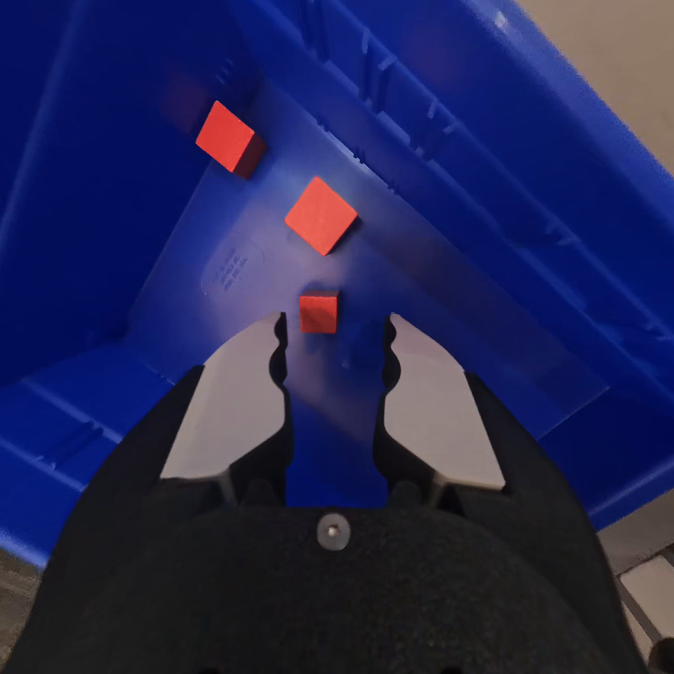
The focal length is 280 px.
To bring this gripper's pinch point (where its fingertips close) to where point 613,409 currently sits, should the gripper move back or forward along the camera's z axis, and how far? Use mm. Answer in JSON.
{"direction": "forward", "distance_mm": 21}

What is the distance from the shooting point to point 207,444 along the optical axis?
0.221 ft

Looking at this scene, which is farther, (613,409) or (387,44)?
(613,409)

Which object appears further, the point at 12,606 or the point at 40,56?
the point at 12,606

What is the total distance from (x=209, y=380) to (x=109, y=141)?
96 millimetres

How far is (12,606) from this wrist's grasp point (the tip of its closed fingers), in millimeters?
2968

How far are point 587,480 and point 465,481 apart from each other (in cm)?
15.1

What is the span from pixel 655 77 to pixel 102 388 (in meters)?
0.32

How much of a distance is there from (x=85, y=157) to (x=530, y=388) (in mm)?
243

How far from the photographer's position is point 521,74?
0.174ft

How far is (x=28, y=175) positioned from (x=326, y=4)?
0.335 feet

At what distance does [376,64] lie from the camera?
0.08m

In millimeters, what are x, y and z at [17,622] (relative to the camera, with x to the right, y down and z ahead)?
(-1978, 1765, 1750)

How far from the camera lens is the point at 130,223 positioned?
0.442 ft

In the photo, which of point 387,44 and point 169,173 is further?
point 169,173

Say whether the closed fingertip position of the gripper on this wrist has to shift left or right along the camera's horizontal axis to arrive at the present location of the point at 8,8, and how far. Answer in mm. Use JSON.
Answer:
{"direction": "left", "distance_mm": 75}

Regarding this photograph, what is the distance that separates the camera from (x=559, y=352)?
16.8cm

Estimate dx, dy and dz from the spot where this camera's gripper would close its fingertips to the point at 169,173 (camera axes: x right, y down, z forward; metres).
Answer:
(-0.078, -0.067, -0.010)

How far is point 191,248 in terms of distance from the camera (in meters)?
0.17

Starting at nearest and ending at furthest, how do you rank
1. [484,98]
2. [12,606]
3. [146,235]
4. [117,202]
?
[484,98] → [117,202] → [146,235] → [12,606]

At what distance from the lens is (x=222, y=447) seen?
0.07 meters

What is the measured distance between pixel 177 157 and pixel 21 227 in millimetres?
66

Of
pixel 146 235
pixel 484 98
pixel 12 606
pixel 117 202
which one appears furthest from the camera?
pixel 12 606

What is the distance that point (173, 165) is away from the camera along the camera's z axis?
0.13 m

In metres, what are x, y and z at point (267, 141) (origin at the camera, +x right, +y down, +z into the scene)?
(-0.036, -0.100, 0.145)

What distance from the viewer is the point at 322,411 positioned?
7.66 inches

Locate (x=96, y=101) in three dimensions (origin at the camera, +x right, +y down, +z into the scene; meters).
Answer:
(-0.077, -0.076, 0.091)
